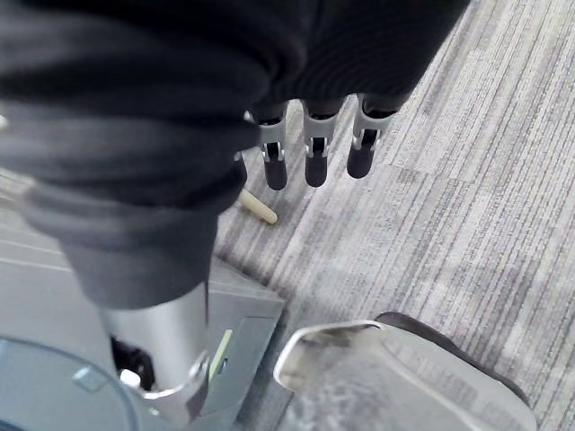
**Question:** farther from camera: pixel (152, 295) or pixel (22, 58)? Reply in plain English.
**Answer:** Between pixel (22, 58) and pixel (152, 295), the one that lies farther from the camera is pixel (152, 295).

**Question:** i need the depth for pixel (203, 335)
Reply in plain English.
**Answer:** Along the camera's viewing axis, pixel (203, 335) is 3.2 inches out.

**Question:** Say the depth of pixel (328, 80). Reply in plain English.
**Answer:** As far as I can tell, pixel (328, 80) is 3.2 inches from the camera.

